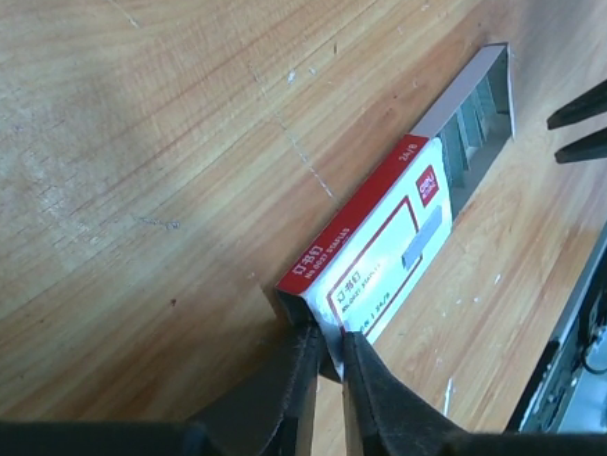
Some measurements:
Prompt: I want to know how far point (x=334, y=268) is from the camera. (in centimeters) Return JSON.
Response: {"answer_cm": 13.6}

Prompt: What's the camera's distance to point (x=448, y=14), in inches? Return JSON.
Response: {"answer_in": 7.1}

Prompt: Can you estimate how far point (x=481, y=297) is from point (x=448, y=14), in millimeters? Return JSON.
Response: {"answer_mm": 136}

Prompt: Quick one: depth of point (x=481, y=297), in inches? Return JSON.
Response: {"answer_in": 10.2}

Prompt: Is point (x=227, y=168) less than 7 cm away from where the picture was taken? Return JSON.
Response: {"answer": false}

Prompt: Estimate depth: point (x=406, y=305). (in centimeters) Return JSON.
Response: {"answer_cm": 19.7}

